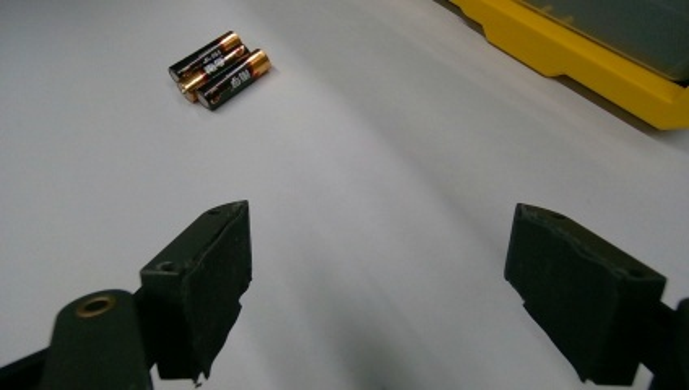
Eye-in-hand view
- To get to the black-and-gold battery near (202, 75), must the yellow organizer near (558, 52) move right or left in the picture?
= left
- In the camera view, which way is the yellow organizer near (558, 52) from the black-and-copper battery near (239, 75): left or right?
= right
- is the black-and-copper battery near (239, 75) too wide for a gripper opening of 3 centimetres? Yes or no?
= no
